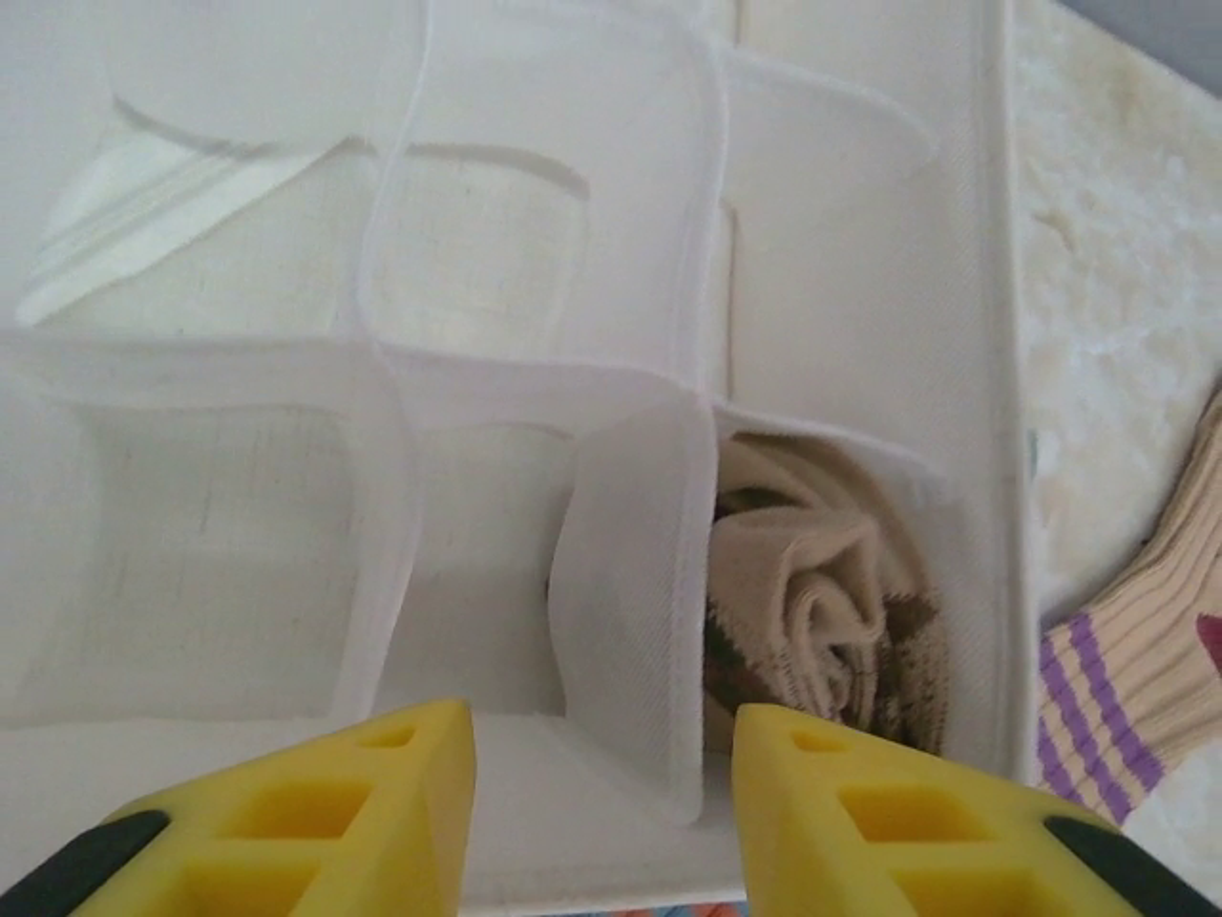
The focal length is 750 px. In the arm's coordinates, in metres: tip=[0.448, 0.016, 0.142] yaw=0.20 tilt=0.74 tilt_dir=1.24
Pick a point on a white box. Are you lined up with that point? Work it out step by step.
White box: at (1003, 383)
Spot straight below the gripper: (414, 656)
Offset right in the picture ~ 0.100 m
Offset up in the picture ~ 0.061 m
Picture right, in the arm's axes = (cos(yaw), sin(yaw)) = (cos(0.20), sin(0.20)) = (0.980, 0.199)
Picture up, in the arm's axes = (-sin(yaw), cos(yaw)) = (-0.199, 0.980)
Move = offset right * picture right + offset up * picture up = 0.100 * (0.980, 0.199) + 0.061 * (-0.199, 0.980) = (0.086, 0.080) m
Target = tip + move = (0.448, 0.016) + (0.086, 0.080) = (0.534, 0.096) m
Length of the move = sqrt(0.086**2 + 0.080**2) = 0.117 m
Lined up (within 0.02 m)? 0.117 >= 0.02, so no
